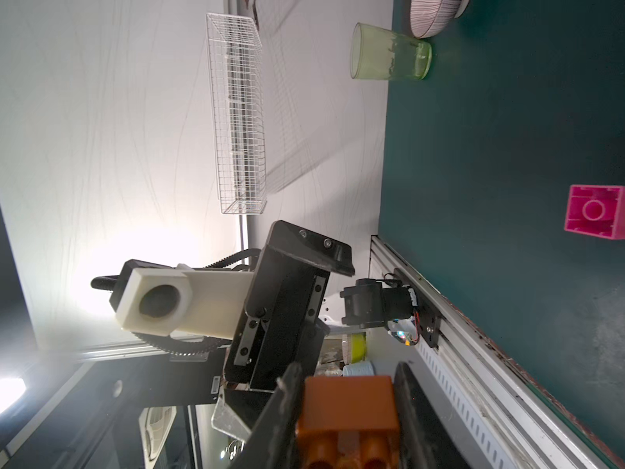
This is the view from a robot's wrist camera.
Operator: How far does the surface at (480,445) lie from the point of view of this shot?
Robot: Approx. 0.337 m
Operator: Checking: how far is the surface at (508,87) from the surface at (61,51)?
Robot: Approx. 0.857 m
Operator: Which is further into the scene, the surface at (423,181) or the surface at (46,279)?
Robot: The surface at (46,279)
